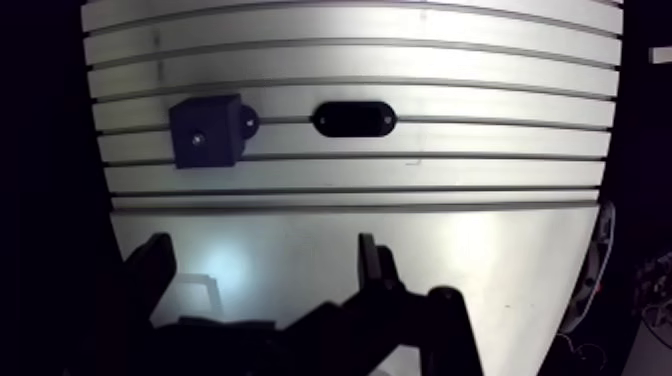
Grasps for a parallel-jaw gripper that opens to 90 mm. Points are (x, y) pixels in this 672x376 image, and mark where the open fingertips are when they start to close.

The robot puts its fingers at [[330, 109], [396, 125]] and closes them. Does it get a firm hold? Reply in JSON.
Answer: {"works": false, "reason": "finger_hits_object"}

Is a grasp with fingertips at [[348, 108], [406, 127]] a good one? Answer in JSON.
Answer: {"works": false, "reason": "finger_hits_object"}

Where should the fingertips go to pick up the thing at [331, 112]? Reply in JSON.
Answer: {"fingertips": [[354, 94], [356, 140]]}

